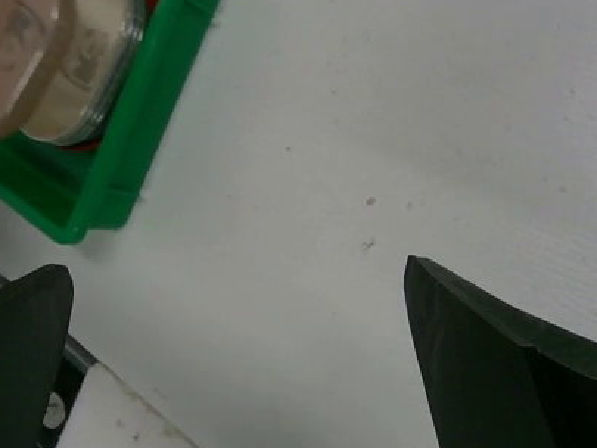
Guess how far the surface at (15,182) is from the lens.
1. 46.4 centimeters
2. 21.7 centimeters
1.
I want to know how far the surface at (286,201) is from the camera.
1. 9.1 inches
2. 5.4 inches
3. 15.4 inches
3.
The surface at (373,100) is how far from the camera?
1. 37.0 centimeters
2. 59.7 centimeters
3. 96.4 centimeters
1.
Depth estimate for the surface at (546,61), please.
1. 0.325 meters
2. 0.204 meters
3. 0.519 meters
1.
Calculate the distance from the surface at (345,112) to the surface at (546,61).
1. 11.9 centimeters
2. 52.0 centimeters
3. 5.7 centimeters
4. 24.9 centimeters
1.
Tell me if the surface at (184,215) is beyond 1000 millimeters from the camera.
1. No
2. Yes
1.
